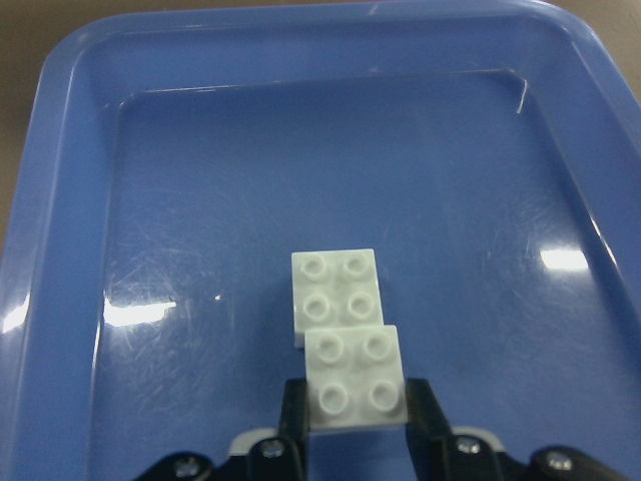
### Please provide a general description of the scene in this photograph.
The photograph looks down into a blue tray with raised sides, which rests on a brownish surface. Two white studded toy blocks are visible near the centre, and the nearer one is between the black fingers of a gripper. Bright reflections of light appear on the tray.

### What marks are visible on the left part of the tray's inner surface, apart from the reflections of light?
Fine, light scratches are visible there.

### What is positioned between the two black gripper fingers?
A white toy block

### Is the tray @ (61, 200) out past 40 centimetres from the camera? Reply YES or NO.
NO

